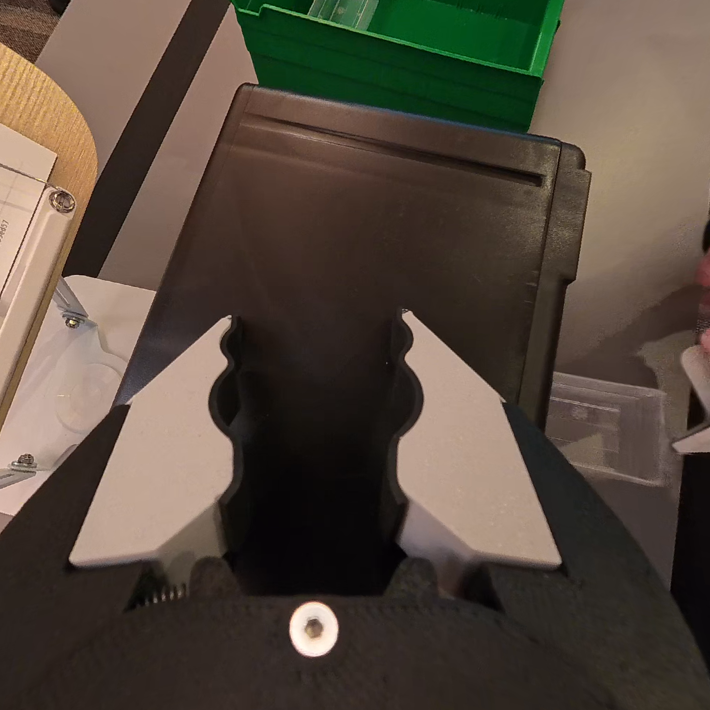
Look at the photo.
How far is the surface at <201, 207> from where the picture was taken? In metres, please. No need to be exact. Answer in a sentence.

That's 0.16 meters.

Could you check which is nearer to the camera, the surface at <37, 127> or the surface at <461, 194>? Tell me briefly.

Closer: the surface at <461, 194>

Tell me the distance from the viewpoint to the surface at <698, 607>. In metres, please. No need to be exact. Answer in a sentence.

The camera is 0.35 meters from the surface at <698, 607>.

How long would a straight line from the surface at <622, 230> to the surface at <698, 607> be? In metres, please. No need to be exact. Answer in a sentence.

My estimate is 0.34 meters.

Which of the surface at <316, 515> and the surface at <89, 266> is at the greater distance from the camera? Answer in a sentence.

It would be the surface at <89, 266>.

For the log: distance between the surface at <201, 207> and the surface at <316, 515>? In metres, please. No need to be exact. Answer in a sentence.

It comes to 0.13 meters.

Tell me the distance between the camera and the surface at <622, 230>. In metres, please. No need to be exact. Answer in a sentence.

I'd estimate 0.42 meters.

